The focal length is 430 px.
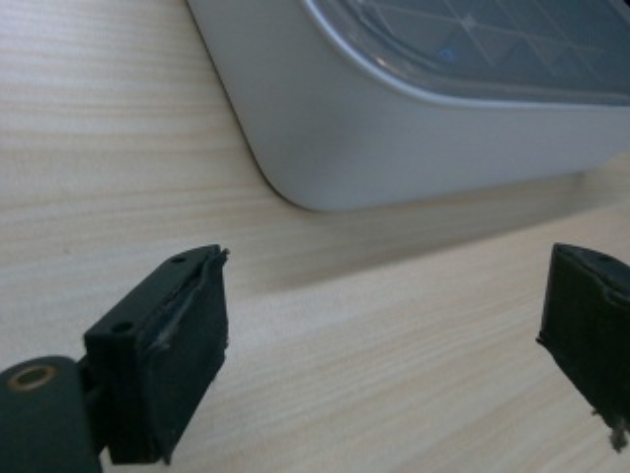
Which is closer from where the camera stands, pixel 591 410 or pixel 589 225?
pixel 591 410

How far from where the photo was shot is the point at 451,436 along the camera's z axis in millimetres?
163

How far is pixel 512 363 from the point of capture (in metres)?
0.195

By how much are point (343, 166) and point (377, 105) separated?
32mm

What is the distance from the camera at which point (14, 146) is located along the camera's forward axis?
0.152 metres

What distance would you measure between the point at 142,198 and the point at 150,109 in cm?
4.4

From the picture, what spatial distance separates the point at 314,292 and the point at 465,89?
0.303 feet

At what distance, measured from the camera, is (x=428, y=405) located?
16.6cm

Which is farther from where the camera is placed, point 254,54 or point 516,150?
point 516,150

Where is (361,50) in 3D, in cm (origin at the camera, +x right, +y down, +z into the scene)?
(1.3, -5.4, 12.2)

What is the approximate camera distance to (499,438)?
0.171m

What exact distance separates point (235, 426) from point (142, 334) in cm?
8.2

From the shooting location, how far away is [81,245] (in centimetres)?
14.4

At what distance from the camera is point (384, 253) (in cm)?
19.7

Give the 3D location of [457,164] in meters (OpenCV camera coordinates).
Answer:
(0.066, -0.033, 0.192)

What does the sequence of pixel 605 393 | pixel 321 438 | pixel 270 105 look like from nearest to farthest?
pixel 605 393, pixel 321 438, pixel 270 105

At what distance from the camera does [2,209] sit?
5.53 inches
